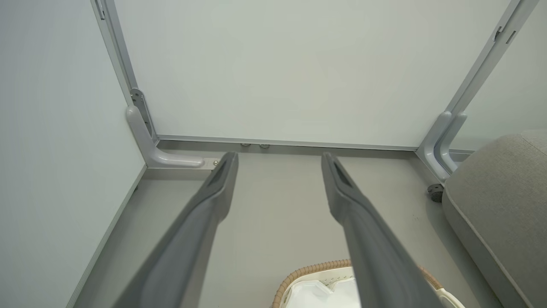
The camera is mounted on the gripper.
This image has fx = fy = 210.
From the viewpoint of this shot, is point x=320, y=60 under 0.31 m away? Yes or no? no
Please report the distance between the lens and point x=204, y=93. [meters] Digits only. 0.588
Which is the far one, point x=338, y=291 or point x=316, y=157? point x=316, y=157
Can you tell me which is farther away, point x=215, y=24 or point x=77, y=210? point x=215, y=24
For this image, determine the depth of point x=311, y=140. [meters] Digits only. 0.722
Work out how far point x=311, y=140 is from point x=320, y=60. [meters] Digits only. 0.271
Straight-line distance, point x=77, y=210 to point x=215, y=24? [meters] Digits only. 0.464
